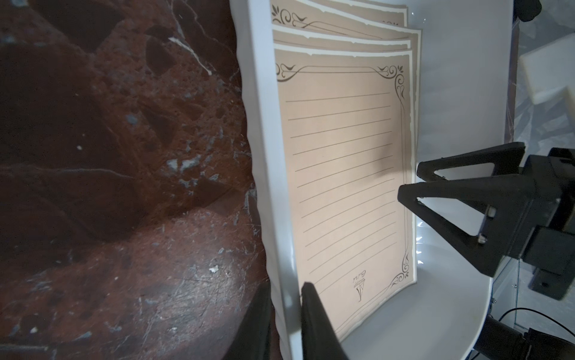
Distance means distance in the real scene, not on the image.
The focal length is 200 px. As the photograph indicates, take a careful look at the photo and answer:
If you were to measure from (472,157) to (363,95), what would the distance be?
0.377 ft

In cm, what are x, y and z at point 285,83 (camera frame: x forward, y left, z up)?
(14.6, 0.0, 6.5)

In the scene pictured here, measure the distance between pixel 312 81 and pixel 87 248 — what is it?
0.561 ft

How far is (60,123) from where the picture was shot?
3.87 inches

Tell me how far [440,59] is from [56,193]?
0.316m

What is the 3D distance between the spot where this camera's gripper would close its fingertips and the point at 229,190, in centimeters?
7.5

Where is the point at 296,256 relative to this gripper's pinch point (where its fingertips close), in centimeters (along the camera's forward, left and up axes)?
(7.1, -0.9, -0.9)

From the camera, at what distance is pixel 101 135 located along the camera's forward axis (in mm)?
106

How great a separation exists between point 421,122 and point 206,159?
0.760 feet

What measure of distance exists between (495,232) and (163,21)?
24.3 centimetres

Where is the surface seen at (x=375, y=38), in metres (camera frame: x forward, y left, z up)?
(0.181, -0.080, 0.118)

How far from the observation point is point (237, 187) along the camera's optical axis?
144 mm

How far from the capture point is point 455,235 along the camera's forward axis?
0.518 feet

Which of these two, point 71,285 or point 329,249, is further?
point 329,249

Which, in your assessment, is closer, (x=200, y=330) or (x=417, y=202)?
(x=200, y=330)

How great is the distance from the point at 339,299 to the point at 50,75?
0.803 feet

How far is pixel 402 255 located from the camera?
23.9 cm

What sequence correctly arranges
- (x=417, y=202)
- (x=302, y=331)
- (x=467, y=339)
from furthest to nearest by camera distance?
(x=467, y=339), (x=417, y=202), (x=302, y=331)

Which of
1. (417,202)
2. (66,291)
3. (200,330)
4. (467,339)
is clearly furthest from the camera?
(467,339)

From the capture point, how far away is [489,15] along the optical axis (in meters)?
0.175

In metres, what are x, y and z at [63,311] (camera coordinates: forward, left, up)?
(0.106, 0.117, -0.065)

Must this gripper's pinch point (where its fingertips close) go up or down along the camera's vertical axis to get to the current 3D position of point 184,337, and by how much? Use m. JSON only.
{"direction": "down", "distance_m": 0.050}

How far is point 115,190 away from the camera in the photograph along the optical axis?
111mm

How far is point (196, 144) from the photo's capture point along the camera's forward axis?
12.9cm

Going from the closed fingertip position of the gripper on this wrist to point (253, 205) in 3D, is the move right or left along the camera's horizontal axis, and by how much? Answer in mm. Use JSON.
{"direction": "left", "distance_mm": 25}

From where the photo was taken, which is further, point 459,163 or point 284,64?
point 459,163

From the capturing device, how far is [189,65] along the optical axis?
123mm
